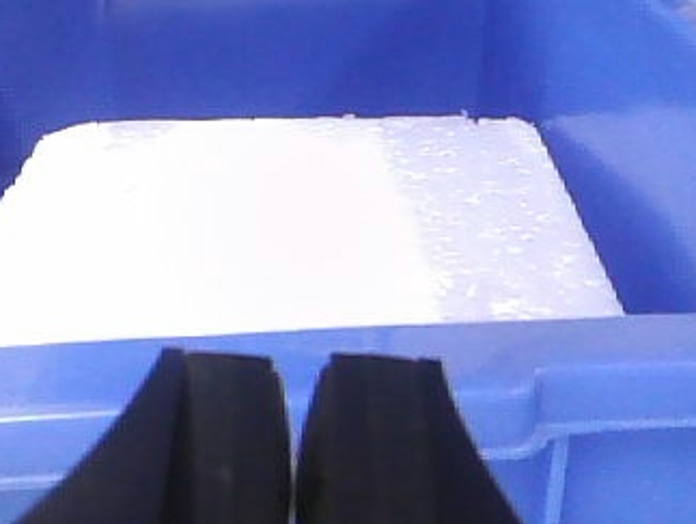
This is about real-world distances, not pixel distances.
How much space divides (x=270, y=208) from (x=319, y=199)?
0.023 meters

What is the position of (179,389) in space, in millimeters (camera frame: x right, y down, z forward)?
(-17, 13, 106)

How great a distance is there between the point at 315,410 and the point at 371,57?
1.789ft

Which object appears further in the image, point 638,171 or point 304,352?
point 638,171

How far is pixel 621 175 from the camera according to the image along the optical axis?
41.8 centimetres

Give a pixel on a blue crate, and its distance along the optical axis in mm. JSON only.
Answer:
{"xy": [432, 365], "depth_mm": 113}

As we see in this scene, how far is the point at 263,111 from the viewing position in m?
0.642

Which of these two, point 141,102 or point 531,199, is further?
point 141,102

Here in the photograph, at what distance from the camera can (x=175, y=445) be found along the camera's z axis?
9.7 centimetres

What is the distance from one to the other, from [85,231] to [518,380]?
0.915 feet

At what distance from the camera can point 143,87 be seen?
63.3cm

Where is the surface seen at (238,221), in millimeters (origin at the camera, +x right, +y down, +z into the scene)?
(-46, -17, 439)

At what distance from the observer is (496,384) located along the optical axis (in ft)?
0.660

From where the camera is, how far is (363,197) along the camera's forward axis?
459 mm

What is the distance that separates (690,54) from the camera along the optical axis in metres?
0.361

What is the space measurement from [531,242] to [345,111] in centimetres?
24.4

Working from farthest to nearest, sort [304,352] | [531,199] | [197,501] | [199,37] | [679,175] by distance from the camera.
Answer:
1. [199,37]
2. [531,199]
3. [679,175]
4. [304,352]
5. [197,501]

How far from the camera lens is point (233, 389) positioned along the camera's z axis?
0.350 ft
